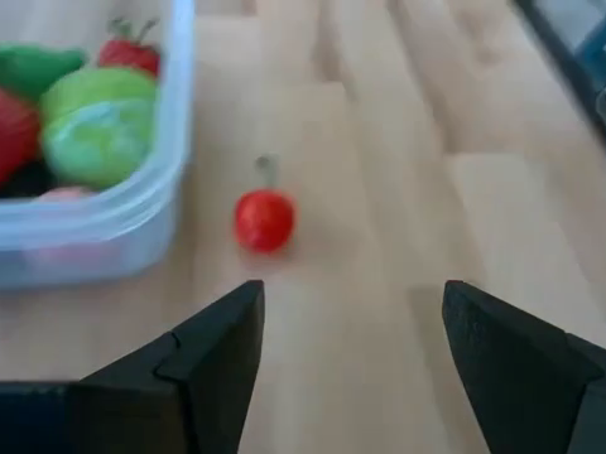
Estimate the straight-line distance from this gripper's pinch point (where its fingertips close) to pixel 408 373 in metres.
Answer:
0.058

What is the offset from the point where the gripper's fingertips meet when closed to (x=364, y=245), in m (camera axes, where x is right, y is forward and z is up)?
(0.011, 0.068, 0.012)

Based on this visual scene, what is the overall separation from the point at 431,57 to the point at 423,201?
0.114 meters

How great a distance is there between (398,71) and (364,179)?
8.8 cm

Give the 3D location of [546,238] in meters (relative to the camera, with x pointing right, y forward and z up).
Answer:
(0.114, 0.184, -0.006)

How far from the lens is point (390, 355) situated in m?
0.152

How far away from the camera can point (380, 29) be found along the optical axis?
264 millimetres

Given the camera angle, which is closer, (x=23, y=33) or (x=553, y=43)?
(x=23, y=33)

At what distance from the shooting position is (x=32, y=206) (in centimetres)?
10.4

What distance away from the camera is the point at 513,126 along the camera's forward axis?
22.2 cm

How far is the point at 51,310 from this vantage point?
0.156 meters

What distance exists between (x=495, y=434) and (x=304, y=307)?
9.1cm

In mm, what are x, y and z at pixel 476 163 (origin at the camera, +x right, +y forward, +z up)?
(90, 206, 33)

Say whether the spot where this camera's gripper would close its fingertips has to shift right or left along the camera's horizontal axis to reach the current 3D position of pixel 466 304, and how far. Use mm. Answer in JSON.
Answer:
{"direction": "right", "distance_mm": 20}

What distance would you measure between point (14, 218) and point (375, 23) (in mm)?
242

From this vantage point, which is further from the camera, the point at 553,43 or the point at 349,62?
the point at 553,43

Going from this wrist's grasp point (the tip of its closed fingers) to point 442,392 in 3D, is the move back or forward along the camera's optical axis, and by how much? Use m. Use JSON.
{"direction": "forward", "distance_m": 0.038}

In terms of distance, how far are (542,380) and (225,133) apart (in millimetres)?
179

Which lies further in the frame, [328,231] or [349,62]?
[349,62]

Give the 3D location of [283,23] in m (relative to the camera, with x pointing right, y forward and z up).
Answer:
(-0.012, 0.261, 0.130)

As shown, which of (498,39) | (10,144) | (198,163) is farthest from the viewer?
(498,39)

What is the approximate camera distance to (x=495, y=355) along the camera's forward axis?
0.078 m

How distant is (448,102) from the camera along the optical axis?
0.755ft

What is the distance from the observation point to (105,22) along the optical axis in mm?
251

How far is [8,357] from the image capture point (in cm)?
14.7

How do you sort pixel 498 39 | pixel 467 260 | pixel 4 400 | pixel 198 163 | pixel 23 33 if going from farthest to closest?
pixel 498 39 > pixel 23 33 > pixel 198 163 > pixel 467 260 > pixel 4 400

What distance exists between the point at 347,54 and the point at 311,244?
135 mm
